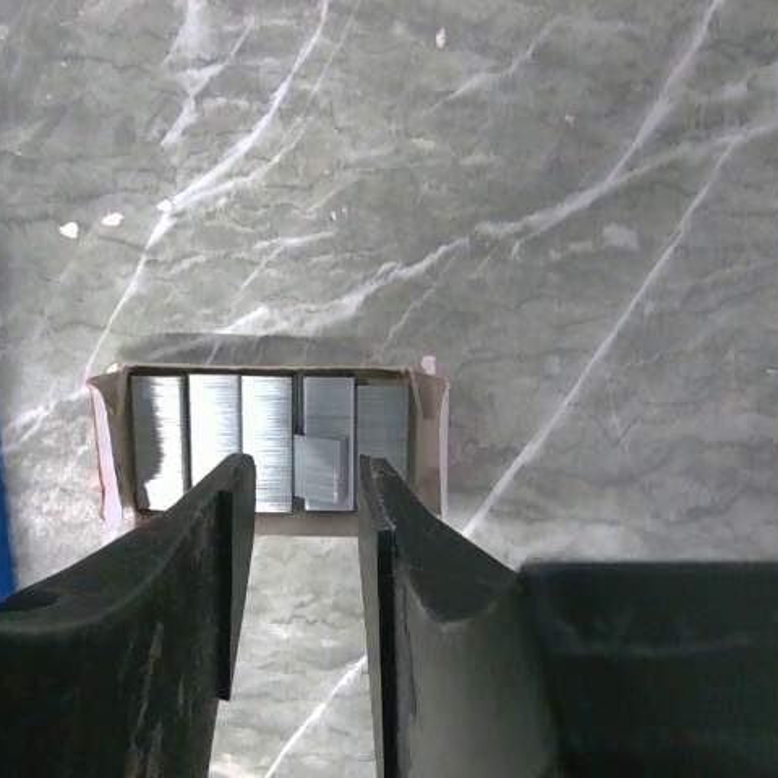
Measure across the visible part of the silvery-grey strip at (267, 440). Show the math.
Actual span ≈ 3.4 cm
Edges: (267, 376), (267, 511)
Span in pixels = 511 - 376 = 135 px
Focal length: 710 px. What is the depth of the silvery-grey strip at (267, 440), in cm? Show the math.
Distance from the camera = focal length × actual span / span in pixels = 710 × 3.4 / 135 = 17.9 cm
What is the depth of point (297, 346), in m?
0.175
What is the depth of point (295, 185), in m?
0.167
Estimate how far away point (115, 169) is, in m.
0.167
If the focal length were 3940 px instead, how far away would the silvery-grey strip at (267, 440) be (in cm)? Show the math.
Distance from the camera = focal length × actual span / span in pixels = 3940 × 3.4 / 135 = 99.2 cm
